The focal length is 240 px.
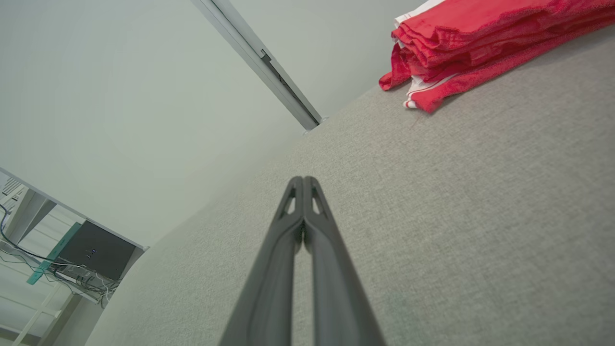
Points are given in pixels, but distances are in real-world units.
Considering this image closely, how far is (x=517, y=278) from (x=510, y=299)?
13mm

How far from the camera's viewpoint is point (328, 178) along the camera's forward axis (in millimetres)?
283

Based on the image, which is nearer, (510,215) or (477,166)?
(510,215)

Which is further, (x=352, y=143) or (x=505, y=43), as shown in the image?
(x=352, y=143)

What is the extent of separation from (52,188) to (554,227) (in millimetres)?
1334

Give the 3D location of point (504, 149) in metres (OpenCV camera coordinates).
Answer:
(0.151, -0.015, 0.174)

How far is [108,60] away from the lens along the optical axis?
1.968ft

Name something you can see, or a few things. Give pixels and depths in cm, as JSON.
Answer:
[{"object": "dark box", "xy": [98, 249], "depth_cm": 178.9}]

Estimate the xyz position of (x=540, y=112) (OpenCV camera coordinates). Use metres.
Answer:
(0.182, -0.044, 0.174)

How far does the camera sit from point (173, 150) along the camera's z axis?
2.526 feet

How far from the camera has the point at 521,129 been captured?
17.5 cm

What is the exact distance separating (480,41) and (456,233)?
0.175 m

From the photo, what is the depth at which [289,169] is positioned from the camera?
36.4 centimetres

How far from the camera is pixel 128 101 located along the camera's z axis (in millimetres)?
668

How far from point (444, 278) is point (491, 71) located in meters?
0.204

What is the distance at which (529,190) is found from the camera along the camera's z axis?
5.77 inches

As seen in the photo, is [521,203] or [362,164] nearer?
[521,203]

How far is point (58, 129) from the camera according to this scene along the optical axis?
712mm
